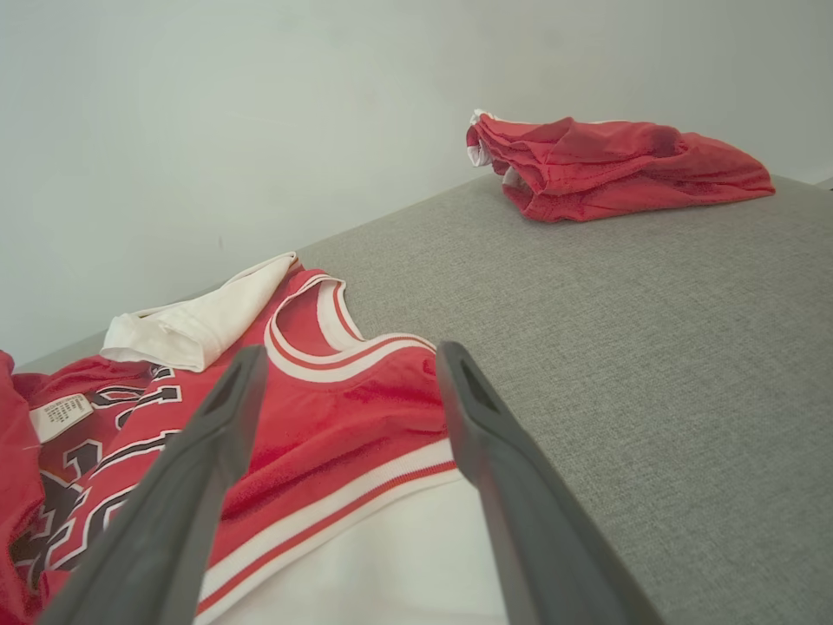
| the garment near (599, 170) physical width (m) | 0.059 |
